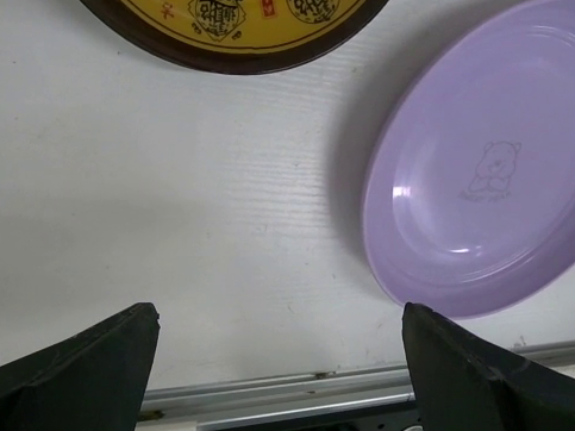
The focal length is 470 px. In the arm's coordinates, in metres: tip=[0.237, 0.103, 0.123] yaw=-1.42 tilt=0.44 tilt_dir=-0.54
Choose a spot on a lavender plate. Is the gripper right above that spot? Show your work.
Lavender plate: at (512, 154)
Spot straight below the gripper: (220, 185)
Gap right in the image ≈ 0.179 m
Gap up in the image ≈ -0.002 m
Image right, in the arm's axes = (cos(yaw), sin(yaw)) = (cos(-1.42), sin(-1.42)) = (0.150, -0.989)
Image up, in the arm's axes = (-sin(yaw), cos(yaw)) = (0.989, 0.150)
Move = gap right · image right + gap up · image up = 0.179 · (0.150, -0.989) + (-0.002) · (0.989, 0.150) = (0.025, -0.177) m
Target = tip + move = (0.237, 0.103) + (0.025, -0.177) = (0.262, -0.074) m
Length of the move = √(0.025² + (-0.177)²) = 0.179 m
Lined up (within 0.02 m)? 0.179 ≥ 0.02, so no
